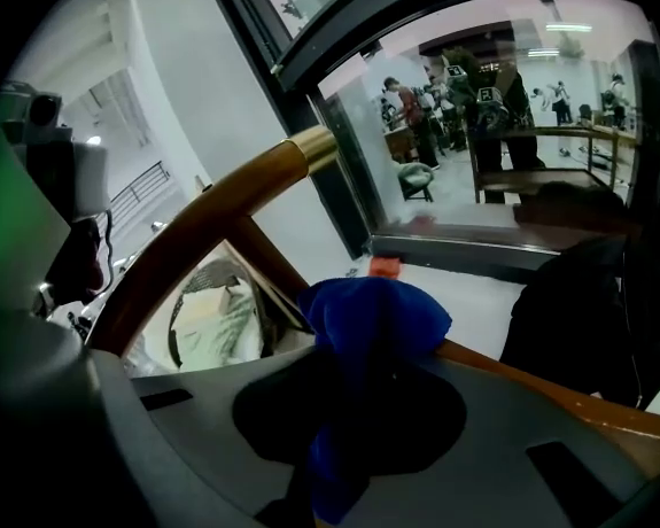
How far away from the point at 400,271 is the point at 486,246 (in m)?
0.268

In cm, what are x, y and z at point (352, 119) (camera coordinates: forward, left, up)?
(53.1, -7.1, 53.8)

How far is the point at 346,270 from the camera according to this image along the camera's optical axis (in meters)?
0.673

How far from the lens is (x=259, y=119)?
1.245 ft

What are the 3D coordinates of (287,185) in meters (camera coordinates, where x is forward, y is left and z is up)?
(0.099, 0.026, 0.047)

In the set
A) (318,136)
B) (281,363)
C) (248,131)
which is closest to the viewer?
(281,363)

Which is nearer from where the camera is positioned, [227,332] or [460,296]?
[460,296]

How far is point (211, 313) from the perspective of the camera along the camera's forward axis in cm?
54.7

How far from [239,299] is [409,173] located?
3.814 feet

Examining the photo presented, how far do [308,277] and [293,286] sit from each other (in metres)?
0.458

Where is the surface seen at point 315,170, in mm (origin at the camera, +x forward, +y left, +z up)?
(108, 11, 62)

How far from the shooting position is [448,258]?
1.370 ft

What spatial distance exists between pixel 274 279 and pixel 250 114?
0.509 meters

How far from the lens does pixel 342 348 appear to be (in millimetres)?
93

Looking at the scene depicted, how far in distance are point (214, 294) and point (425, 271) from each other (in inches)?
30.67

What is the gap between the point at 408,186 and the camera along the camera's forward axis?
0.977m

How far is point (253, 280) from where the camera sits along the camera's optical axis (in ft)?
1.898

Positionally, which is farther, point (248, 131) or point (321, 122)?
point (321, 122)

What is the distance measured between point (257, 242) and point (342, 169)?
0.556 meters

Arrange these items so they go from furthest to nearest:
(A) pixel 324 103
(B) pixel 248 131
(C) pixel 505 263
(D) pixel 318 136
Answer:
1. (A) pixel 324 103
2. (B) pixel 248 131
3. (C) pixel 505 263
4. (D) pixel 318 136

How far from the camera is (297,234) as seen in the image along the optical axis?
531 mm

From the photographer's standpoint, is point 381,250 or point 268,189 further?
point 381,250

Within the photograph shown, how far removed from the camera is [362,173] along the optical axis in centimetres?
60.6
